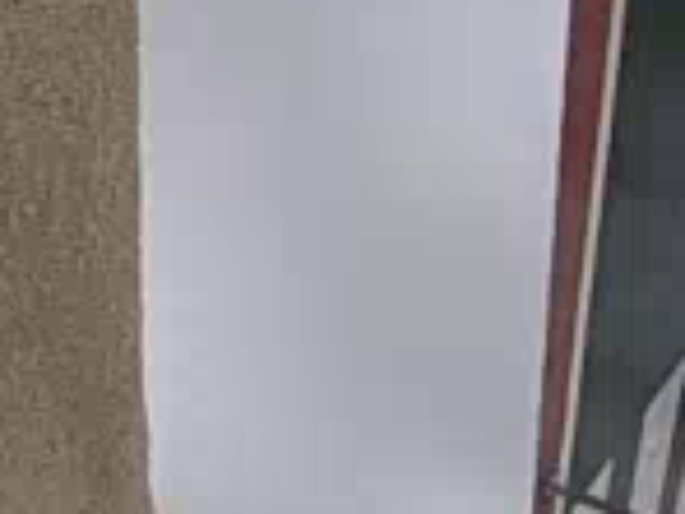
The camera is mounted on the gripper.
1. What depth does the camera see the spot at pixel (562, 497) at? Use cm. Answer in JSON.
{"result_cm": 366.1}
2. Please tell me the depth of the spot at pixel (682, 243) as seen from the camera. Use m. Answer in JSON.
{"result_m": 4.239}
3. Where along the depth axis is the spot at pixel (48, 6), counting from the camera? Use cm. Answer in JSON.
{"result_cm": 23.8}
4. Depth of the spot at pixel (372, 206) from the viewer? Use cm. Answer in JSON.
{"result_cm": 43.6}
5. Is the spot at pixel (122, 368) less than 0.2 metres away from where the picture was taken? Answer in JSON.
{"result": false}
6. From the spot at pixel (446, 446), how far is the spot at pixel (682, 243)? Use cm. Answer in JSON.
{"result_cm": 389.5}
